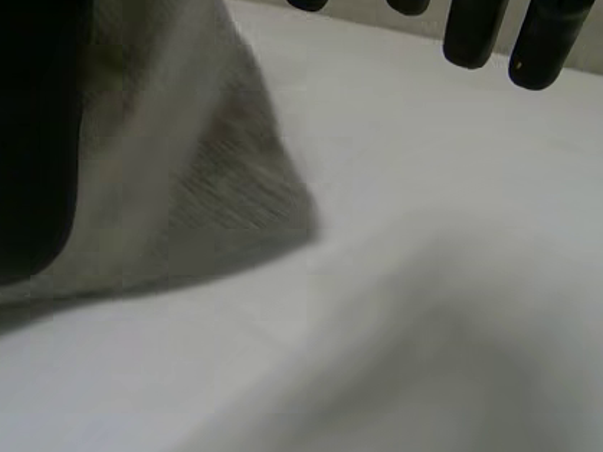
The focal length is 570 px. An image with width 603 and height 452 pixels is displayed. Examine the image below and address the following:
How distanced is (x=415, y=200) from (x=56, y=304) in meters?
0.19

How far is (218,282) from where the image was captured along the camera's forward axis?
0.26 m

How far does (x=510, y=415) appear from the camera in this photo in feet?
0.66

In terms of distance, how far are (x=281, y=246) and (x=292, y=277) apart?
2.2 cm

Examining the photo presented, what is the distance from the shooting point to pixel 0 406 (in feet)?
0.67

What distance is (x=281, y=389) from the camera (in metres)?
0.21

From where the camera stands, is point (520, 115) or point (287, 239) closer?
point (287, 239)

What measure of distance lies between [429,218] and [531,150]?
0.13 m

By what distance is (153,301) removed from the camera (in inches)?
9.75

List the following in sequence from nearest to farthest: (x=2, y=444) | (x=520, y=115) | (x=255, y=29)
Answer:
1. (x=2, y=444)
2. (x=520, y=115)
3. (x=255, y=29)

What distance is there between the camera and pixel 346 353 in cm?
22.5

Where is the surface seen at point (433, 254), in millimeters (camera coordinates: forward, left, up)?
(278, -65, -14)

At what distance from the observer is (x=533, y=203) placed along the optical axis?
1.059ft

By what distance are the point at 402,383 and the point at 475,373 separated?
0.093 feet

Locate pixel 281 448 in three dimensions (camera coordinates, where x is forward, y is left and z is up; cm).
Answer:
(19.3, 0.7, -7.4)

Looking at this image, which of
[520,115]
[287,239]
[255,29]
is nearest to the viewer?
[287,239]

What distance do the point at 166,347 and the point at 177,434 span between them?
0.131 ft

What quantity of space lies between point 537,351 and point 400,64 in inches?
16.30

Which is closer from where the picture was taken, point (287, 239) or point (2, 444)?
point (2, 444)

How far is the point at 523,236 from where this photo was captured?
0.962 feet

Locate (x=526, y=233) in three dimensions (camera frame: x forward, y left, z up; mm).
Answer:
(296, -117, -4)

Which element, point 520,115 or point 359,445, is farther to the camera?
point 520,115

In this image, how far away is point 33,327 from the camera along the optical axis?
236 millimetres
